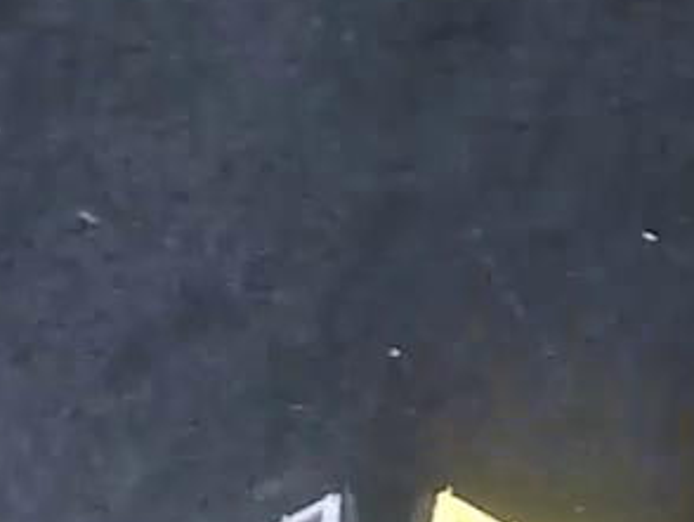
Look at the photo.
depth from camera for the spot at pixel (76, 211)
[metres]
0.143
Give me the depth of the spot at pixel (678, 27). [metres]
0.140
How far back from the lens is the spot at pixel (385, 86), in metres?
0.142
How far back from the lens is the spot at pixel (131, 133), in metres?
0.144
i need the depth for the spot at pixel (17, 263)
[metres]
0.142
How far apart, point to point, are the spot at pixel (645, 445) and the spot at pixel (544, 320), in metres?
0.021
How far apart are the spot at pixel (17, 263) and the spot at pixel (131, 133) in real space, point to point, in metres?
0.022
